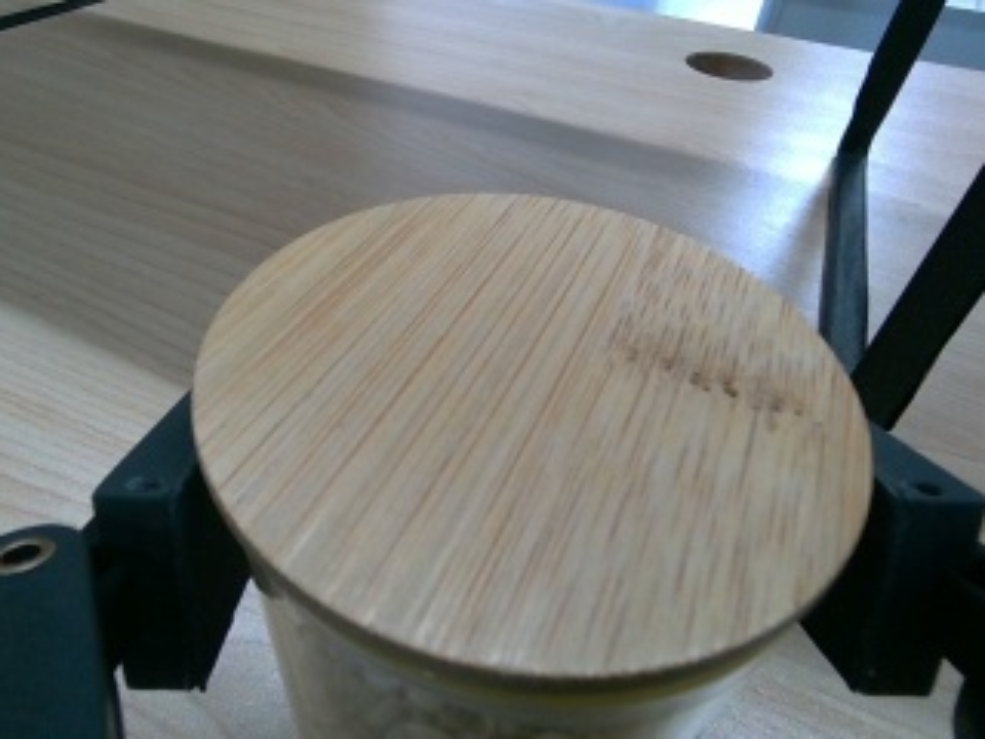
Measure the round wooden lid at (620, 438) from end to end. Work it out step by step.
Real size ~ 5.2 cm
Edge pixels: (198, 438), (866, 438)
Size in pixels = 866 - 198 = 668 px
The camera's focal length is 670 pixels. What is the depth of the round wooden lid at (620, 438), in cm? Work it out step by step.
Depth = focal length * real size / size in pixels = 670 * 5.2 / 668 = 5.2 cm
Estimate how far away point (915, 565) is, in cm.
6.7
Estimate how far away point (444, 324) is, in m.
0.061
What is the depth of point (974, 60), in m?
1.479
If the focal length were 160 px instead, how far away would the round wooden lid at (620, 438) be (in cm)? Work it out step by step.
Depth = focal length * real size / size in pixels = 160 * 5.2 / 668 = 1.2 cm
